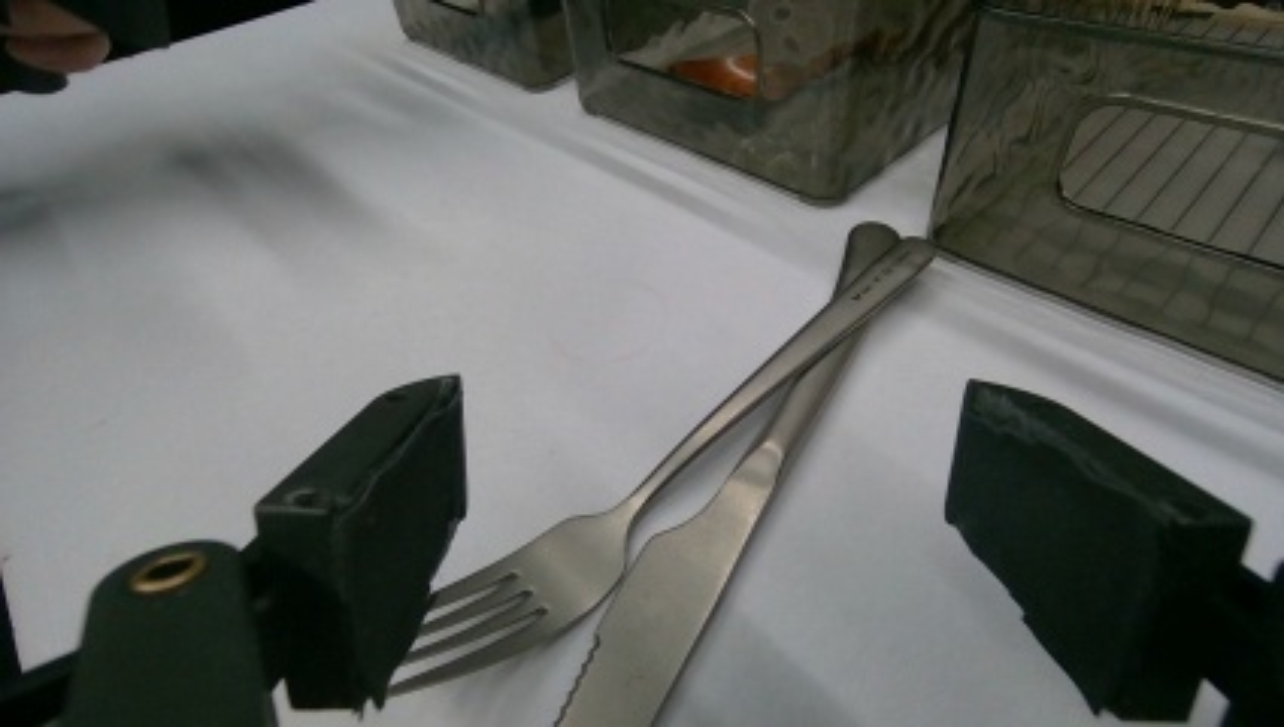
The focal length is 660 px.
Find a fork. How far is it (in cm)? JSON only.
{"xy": [522, 598], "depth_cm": 14.7}
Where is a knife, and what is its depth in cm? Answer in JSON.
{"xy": [658, 616], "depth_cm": 14.2}
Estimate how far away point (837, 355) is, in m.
0.183
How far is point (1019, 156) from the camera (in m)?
0.180
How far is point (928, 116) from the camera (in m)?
0.257
